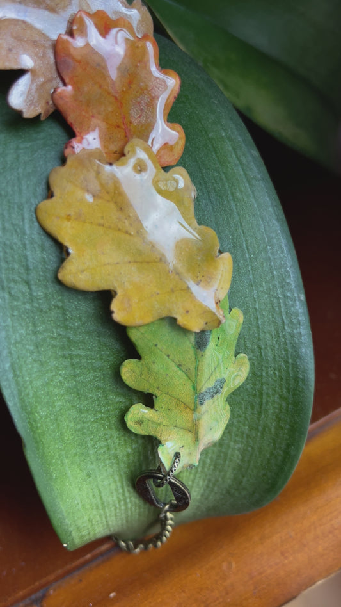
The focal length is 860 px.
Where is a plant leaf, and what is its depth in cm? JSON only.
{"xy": [137, 237], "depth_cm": 16.6}
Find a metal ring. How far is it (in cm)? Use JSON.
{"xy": [171, 483], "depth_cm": 18.7}
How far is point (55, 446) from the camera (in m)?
0.176
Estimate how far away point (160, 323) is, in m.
0.172
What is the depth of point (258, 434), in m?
0.196
